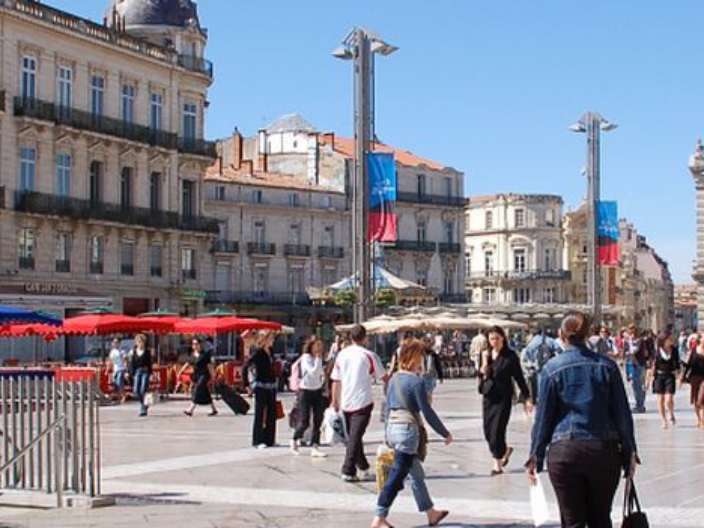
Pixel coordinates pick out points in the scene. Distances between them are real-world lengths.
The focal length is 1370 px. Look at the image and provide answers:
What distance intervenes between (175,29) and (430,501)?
4268cm

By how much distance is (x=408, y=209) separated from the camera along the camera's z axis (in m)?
78.6

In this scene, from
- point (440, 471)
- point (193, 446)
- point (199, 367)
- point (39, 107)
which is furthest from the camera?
point (39, 107)

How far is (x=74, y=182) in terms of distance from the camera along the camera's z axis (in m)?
44.6

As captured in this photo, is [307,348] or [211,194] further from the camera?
[211,194]

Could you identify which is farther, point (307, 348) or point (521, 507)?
point (307, 348)

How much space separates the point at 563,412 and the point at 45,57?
38388 mm

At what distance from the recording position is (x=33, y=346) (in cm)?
4312

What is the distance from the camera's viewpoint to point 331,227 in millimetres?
71397

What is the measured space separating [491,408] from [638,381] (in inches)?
480

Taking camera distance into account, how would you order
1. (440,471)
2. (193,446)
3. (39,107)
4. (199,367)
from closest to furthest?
(440,471) < (193,446) < (199,367) < (39,107)

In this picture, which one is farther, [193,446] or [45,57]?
[45,57]

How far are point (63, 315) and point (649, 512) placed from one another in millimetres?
34908

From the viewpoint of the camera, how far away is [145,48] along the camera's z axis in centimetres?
4802

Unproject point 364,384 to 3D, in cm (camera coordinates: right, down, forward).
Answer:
(12, 110, 1250)

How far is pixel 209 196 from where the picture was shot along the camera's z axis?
66176 millimetres

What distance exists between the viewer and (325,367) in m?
17.7

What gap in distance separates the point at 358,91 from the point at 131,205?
22.5 metres

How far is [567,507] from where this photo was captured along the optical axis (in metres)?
7.10

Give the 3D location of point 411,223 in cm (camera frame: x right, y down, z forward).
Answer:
(345, -235, 7907)

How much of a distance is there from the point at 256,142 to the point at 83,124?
35.9 m

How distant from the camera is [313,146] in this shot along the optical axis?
252 ft

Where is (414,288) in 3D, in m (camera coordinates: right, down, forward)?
(1.77, 0.68, 38.67)
